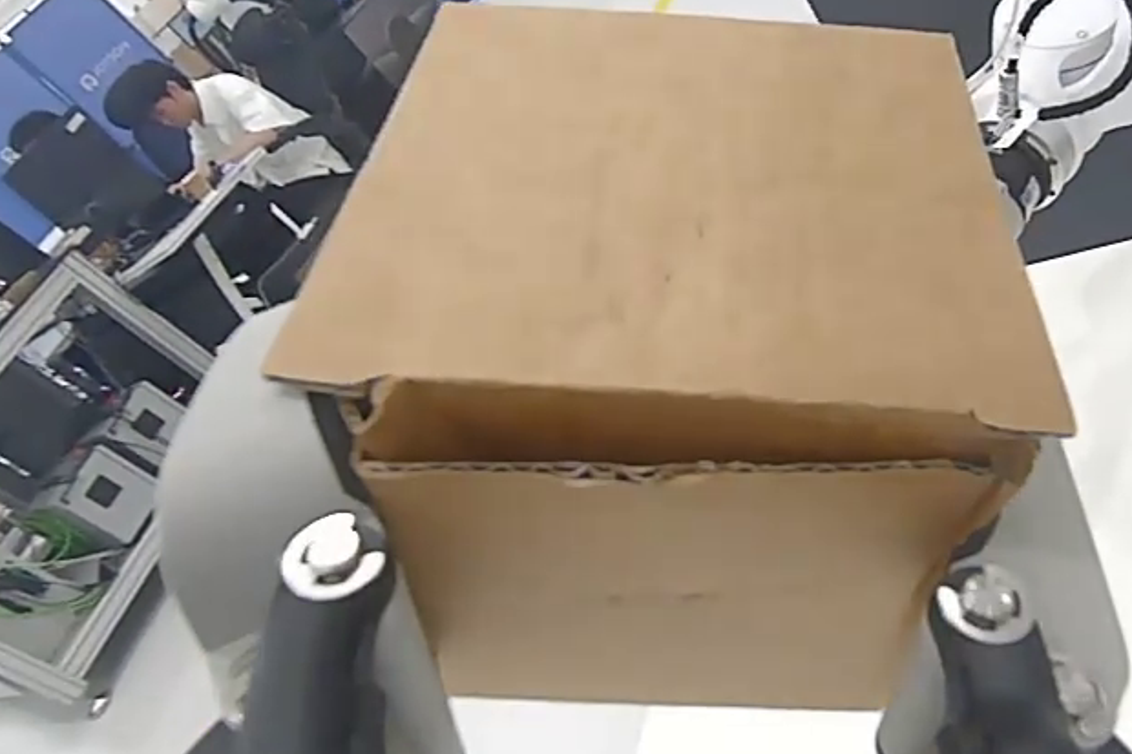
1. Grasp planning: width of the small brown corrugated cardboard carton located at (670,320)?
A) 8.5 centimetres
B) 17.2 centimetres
A)
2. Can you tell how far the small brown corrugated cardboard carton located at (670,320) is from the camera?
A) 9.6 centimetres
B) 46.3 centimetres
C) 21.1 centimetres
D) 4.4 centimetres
A)
